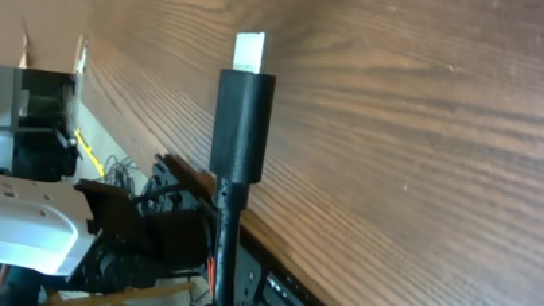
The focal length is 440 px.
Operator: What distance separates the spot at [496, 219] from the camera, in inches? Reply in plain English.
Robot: Measured from the camera, the spot at [496, 219] is 10.5 inches away.
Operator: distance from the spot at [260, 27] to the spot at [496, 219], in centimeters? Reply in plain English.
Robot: Going straight from the spot at [260, 27] to the spot at [496, 219] covers 27.1 centimeters.
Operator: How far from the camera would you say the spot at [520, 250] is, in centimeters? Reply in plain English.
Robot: From where the picture was taken, the spot at [520, 250] is about 25.6 centimeters away.
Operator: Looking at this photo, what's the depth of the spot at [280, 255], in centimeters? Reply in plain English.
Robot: Looking through the camera, the spot at [280, 255] is about 40.5 centimeters away.
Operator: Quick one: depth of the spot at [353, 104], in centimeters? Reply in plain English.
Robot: In camera coordinates, the spot at [353, 104] has a depth of 34.7 centimeters.
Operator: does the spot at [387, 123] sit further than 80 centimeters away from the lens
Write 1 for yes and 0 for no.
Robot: 0
